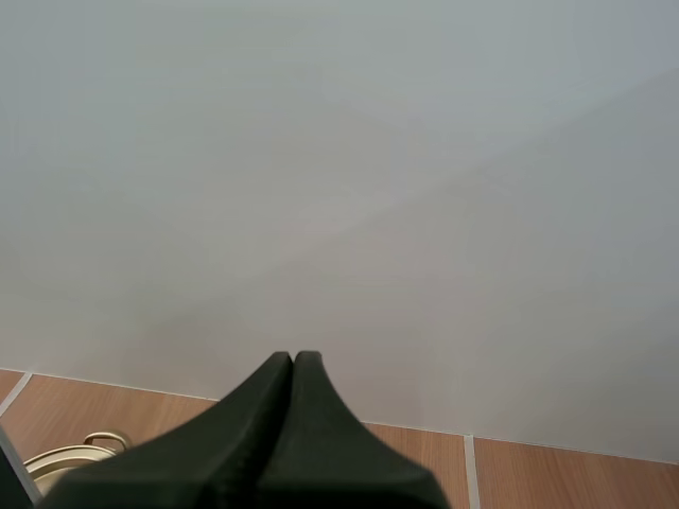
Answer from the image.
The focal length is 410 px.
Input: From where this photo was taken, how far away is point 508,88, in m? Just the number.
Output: 0.267
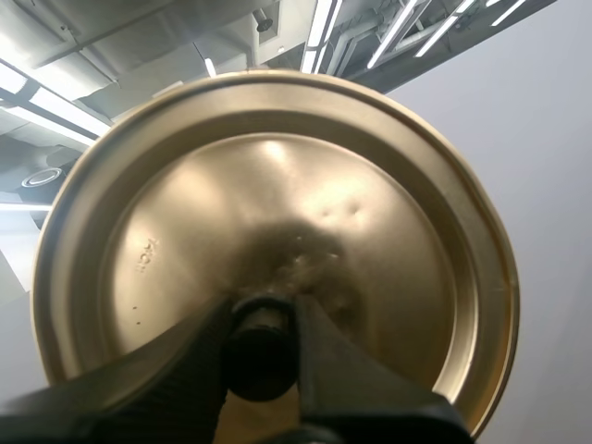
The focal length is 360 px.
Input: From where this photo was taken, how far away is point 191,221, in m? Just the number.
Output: 0.150
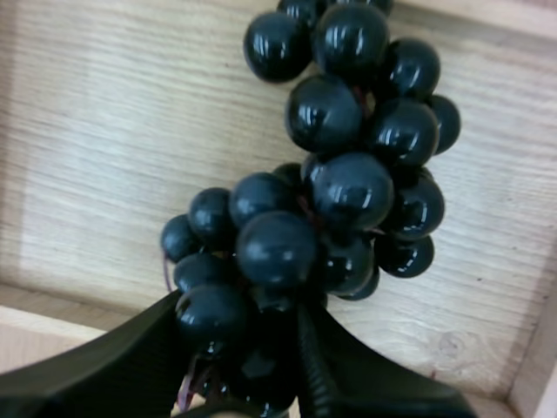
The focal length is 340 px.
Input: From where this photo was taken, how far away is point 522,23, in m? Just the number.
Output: 0.111
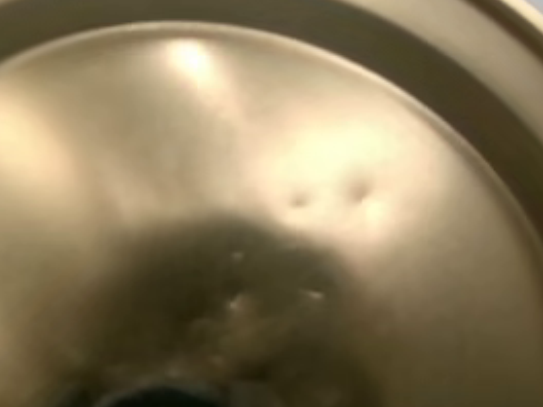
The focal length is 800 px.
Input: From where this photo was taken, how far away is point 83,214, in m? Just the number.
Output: 0.148
